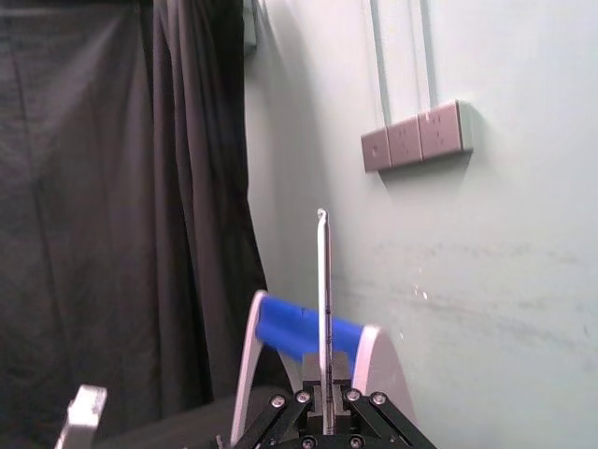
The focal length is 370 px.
The surface at (68, 106) and the surface at (216, 95) are 49.4 cm apart.
Out of the surface at (382, 49) and the surface at (86, 243), closest to the camera is the surface at (382, 49).
The direct distance between the surface at (347, 96) and the surface at (86, 243) works out to 92.4 cm.
